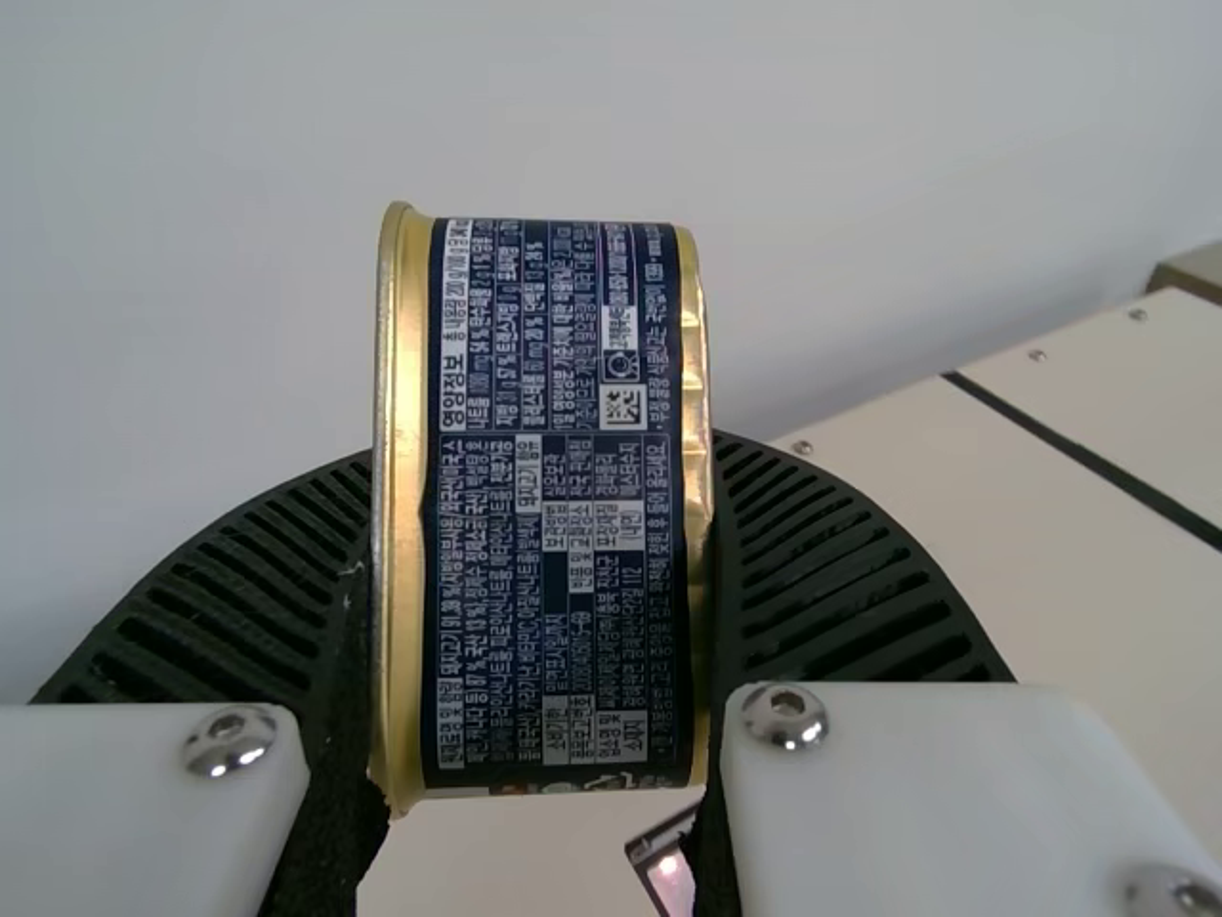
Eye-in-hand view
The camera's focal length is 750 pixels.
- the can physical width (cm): 4.6
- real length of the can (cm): 8.0
